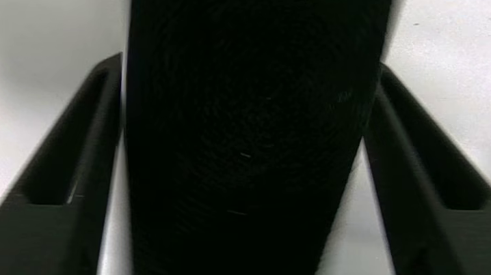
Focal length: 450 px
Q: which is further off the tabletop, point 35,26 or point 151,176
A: point 151,176
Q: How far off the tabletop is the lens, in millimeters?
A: 120
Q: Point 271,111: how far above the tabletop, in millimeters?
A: 33
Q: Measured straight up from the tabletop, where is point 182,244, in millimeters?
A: 35
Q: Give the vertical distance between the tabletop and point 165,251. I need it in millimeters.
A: 35
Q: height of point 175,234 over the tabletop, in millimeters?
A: 35
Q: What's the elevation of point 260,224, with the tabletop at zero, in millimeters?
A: 35
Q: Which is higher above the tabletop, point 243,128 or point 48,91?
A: point 243,128
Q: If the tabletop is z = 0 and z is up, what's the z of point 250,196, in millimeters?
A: 34
